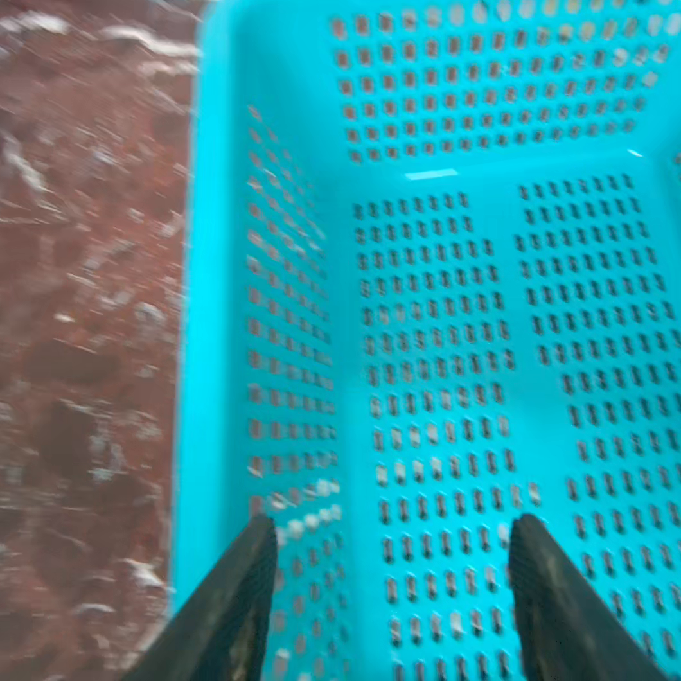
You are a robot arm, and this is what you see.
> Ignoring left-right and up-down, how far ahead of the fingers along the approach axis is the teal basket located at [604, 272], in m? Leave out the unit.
0.158
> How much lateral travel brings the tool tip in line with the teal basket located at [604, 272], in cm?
11.8 to the right
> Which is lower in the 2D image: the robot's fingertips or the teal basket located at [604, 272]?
the robot's fingertips
